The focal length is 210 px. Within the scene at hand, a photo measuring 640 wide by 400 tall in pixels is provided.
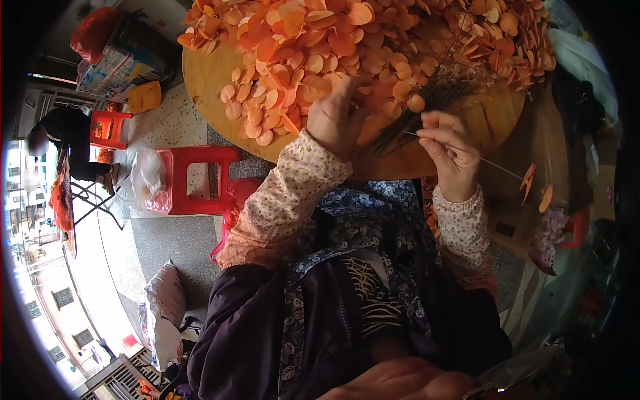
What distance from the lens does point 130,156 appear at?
1273 mm

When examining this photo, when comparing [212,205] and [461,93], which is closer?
[461,93]

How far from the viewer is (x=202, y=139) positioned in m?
1.141

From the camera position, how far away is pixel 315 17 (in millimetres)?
221

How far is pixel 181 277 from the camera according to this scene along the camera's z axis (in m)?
1.244

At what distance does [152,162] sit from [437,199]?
0.919m

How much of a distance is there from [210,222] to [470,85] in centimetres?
139.7

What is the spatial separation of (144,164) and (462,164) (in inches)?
38.37

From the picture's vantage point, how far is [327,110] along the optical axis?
0.686 feet

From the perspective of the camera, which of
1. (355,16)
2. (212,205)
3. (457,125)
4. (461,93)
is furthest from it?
(212,205)

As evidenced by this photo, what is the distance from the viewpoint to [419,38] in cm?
27.3

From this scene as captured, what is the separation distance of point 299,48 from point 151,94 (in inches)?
63.96

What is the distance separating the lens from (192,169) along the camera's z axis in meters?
1.173

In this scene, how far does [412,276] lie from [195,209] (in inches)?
33.26

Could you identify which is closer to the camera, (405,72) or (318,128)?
(318,128)

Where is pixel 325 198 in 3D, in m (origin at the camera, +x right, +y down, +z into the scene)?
(0.014, 0.006, 0.473)

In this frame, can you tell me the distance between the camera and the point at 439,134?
197 millimetres

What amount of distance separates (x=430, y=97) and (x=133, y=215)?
7.293 feet

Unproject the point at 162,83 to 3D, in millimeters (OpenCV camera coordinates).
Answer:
(-1304, -939, 1133)

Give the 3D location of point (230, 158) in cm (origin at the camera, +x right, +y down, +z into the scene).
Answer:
(-47.7, -20.0, 101.5)

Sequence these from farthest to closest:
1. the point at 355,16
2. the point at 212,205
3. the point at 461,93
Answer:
the point at 212,205 > the point at 461,93 > the point at 355,16

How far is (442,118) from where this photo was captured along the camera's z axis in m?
0.205

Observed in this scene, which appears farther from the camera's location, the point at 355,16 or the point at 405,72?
the point at 405,72
